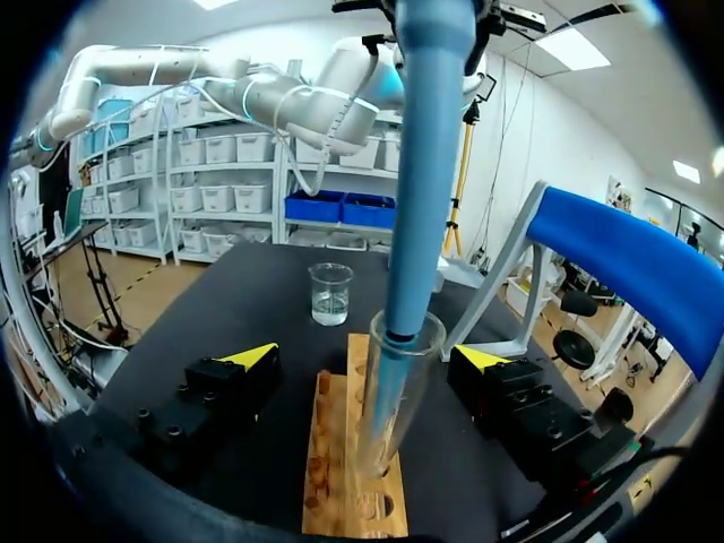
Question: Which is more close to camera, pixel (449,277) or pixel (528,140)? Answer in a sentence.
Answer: I'd say pixel (449,277).

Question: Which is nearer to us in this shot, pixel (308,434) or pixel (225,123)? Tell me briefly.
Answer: Going with pixel (308,434).

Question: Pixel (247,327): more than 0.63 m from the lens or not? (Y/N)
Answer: N

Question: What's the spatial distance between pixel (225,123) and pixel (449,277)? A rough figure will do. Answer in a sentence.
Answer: I'd say 2.3 m.

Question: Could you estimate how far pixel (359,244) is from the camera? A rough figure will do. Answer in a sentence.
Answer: Its depth is about 2.1 m.

